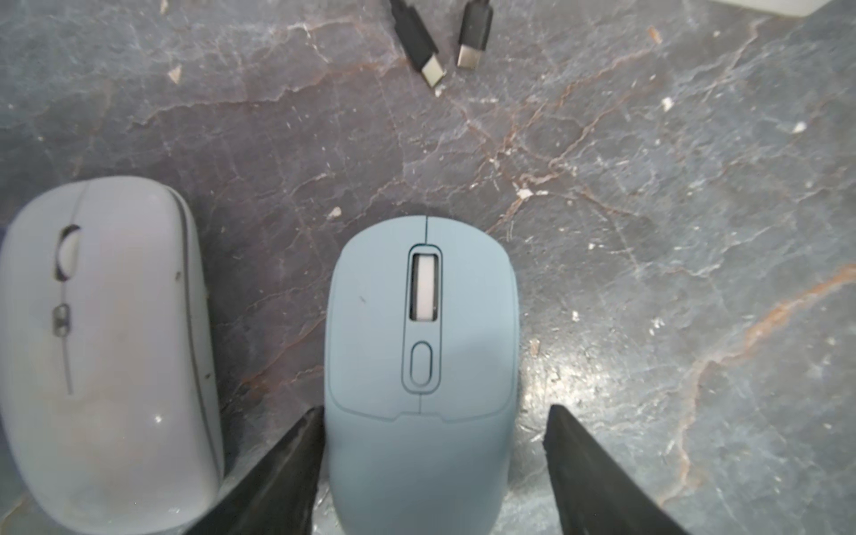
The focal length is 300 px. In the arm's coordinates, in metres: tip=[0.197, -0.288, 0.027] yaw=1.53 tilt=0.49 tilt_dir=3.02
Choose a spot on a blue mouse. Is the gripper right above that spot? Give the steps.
Blue mouse: at (423, 316)
Where the gripper would land: (432, 428)
Offset right in the picture ~ -0.003 m
Offset up in the picture ~ 0.035 m
Picture right, in the arm's axes = (cos(yaw), sin(yaw)) = (cos(1.53), sin(1.53)) = (0.041, 0.999)
Picture up, in the arm's axes = (-sin(yaw), cos(yaw)) = (-0.999, 0.041)
Move = offset right * picture right + offset up * picture up = -0.003 * (0.041, 0.999) + 0.035 * (-0.999, 0.041) = (-0.035, -0.002) m
New position = tip + move = (0.197, -0.288) + (-0.035, -0.002) = (0.162, -0.290) m
Length of the move = sqrt((-0.035)**2 + (-0.002)**2) = 0.035 m
Lined up (within 0.02 m)? 0.035 >= 0.02, so no
